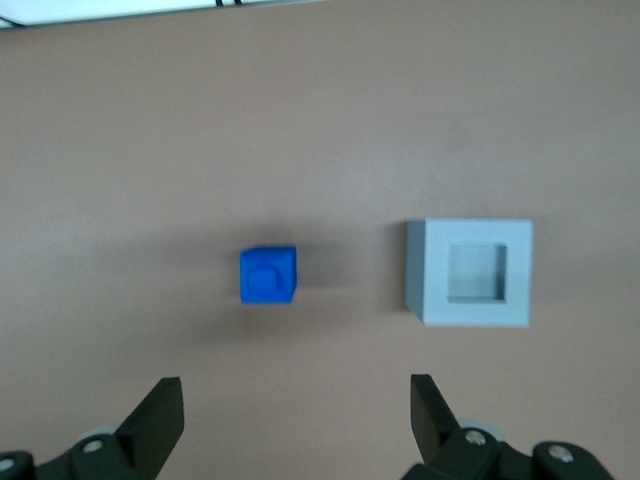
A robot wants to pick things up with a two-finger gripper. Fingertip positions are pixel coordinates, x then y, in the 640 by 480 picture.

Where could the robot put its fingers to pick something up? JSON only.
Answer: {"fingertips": [[236, 274], [305, 275]]}

